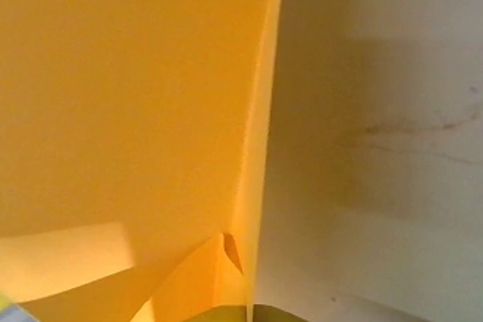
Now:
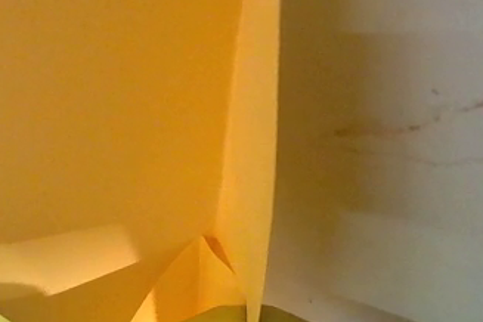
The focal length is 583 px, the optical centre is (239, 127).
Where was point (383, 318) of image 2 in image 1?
[407, 318]
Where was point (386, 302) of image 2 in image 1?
[411, 302]
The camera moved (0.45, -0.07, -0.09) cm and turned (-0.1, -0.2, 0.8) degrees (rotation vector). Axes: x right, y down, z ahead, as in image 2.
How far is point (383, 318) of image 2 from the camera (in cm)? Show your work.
Match in image 1: (407, 318)
Lens distortion: small
Corrected for the turn = (407, 318) rotated by (0.1, 0.2, -0.8) degrees = (412, 315)
Disparity in x = 412 - 383 = 29 px
Pixels from centre = 412 - 239 = 173 px
Depth = (focal length × move right - pixels from centre × move ahead) / disparity = (583 × 0.45 - 173 × (-0.09)) / 29 = (262.35 - (-15.57)) / 29 = 277.92 / 29 = 9.6 cm
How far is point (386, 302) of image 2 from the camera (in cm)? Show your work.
Match in image 1: (411, 302)
Lens distortion: small
Corrected for the turn = (411, 302) rotated by (0.1, 0.2, -0.8) degrees = (416, 299)
Disparity in x = 416 - 386 = 30 px
Pixels from centre = 416 - 239 = 177 px
Depth = (focal length × move right - pixels from centre × move ahead) / disparity = (583 × 0.45 - 177 × (-0.09)) / 30 = (262.35 - (-15.93)) / 30 = 278.28 / 30 = 9.3 cm
